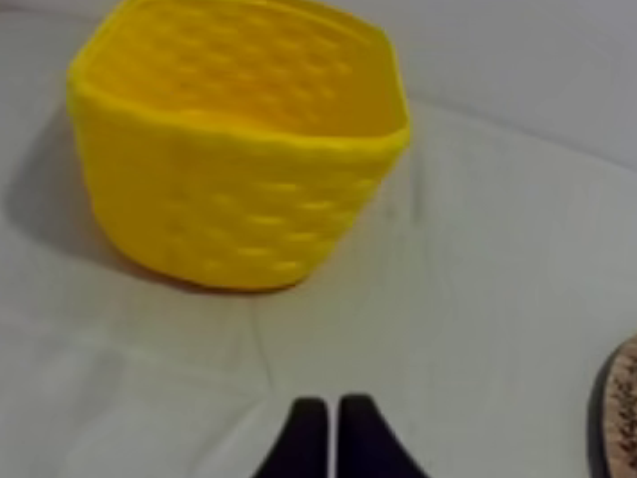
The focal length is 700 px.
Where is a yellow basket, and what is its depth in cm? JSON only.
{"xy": [238, 102], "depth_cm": 54.6}
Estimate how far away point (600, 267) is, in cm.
54.2
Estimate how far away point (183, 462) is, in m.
0.323
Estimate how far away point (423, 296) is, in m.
0.463
